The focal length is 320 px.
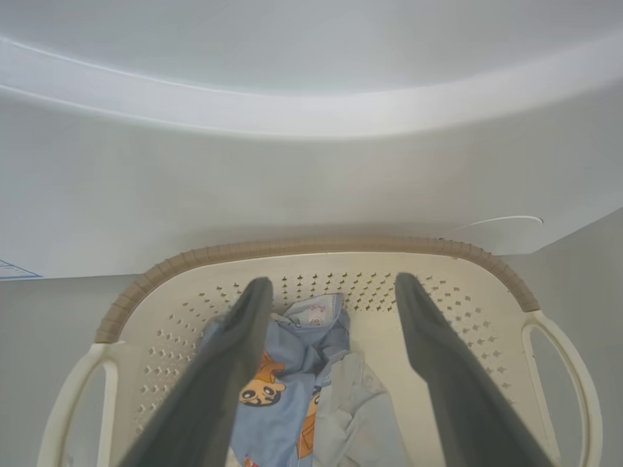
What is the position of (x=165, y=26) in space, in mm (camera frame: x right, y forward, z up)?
(-56, 127, 79)

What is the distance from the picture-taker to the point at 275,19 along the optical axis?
0.123 meters

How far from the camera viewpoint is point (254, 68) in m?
0.142

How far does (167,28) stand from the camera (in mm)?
128

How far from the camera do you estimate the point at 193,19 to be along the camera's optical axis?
0.409 feet

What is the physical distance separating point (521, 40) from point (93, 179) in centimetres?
22.5

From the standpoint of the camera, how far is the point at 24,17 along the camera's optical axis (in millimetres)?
125

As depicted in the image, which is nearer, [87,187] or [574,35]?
[574,35]

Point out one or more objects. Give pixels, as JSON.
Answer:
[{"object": "clothes", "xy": [291, 383]}, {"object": "basket", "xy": [317, 247]}]

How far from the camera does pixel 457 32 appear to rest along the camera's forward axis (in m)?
0.120

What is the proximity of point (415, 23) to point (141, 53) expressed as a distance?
0.111 meters

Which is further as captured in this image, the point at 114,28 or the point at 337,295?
the point at 337,295

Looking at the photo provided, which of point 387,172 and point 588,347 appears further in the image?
point 588,347

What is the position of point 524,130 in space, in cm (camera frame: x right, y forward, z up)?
(10.7, 15.2, 5.2)

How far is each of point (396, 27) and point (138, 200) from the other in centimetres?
17.7

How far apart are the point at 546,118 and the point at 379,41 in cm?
9.2

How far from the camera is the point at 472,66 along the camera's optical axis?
0.132 meters

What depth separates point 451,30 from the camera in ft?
0.392
